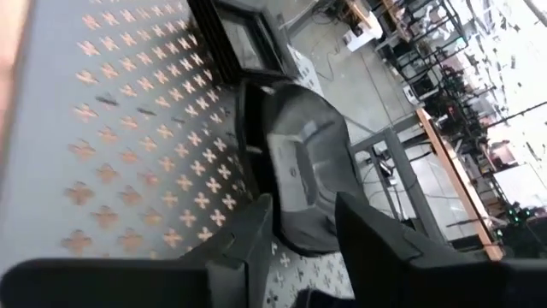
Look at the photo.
The point at (441,140) lies at roughly 7 feet from the camera.
Of the two, the square plate located at (245,38) and the point at (356,128), the one nearest the camera is the square plate located at (245,38).
The depth of the point at (407,139) is 9 feet.
From the square plate located at (245,38) to the point at (407,139) it is 10 feet.
Comparing the point at (532,234) with the point at (36,98), the nearer to the camera is the point at (36,98).
The actual distance between the point at (441,140) and the point at (532,234) is close to 3 feet.
